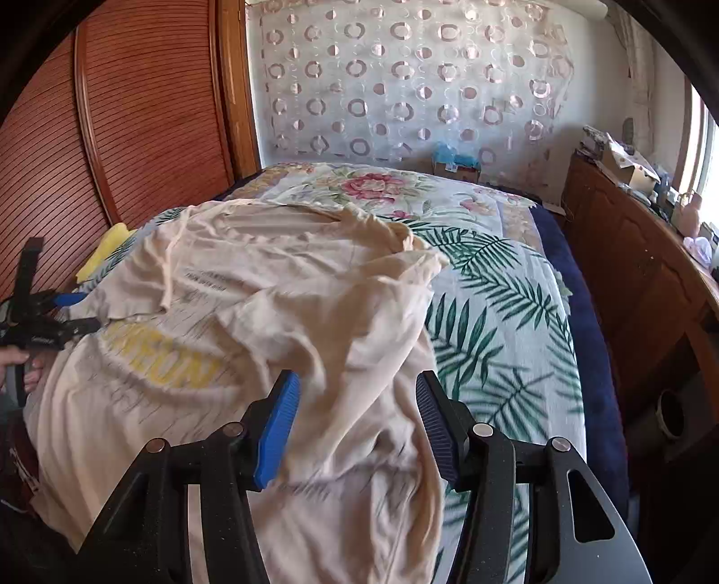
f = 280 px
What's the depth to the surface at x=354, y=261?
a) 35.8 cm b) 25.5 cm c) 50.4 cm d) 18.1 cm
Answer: b)
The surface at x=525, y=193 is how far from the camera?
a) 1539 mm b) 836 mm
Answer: a)
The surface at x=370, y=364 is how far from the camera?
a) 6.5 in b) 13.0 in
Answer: a)
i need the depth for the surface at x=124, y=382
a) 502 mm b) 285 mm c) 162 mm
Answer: c)
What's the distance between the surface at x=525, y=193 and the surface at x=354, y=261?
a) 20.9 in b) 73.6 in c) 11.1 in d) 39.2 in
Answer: b)
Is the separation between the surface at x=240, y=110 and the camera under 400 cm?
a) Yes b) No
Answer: a)
